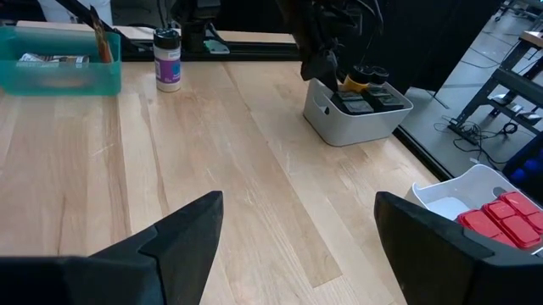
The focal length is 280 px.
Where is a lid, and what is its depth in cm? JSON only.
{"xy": [166, 41], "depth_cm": 48.7}
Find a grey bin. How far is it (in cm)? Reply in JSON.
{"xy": [344, 130], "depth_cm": 50.9}
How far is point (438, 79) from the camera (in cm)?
280.7
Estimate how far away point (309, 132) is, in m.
0.556
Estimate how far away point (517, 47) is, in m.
2.247
